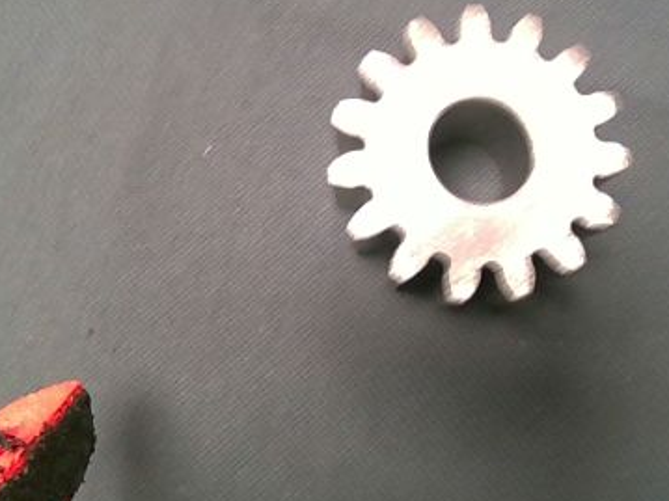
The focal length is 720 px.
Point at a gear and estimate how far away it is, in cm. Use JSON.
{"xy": [477, 69], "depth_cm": 10.9}
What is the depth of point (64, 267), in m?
0.122
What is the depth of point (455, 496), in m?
0.120
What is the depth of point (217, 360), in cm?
12.1
